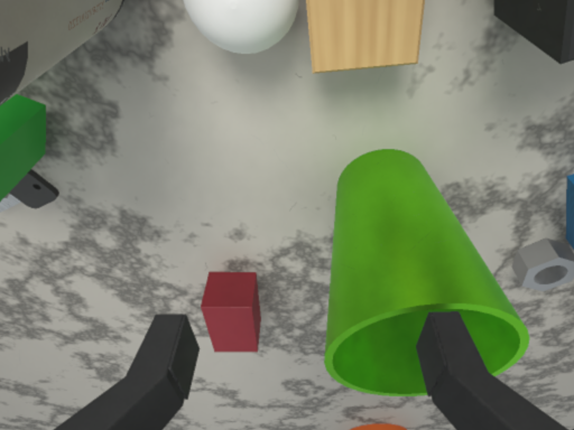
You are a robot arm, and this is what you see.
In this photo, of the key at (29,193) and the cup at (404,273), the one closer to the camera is the cup.
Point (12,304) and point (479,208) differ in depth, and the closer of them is point (479,208).
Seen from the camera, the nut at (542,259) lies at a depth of 9 inches.
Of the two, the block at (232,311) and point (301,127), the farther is the block at (232,311).
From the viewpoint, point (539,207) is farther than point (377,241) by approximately 3 inches.
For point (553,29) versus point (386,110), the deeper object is point (386,110).
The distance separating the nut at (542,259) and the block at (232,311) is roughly 8 inches.
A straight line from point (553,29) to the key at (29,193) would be 10 inches long.
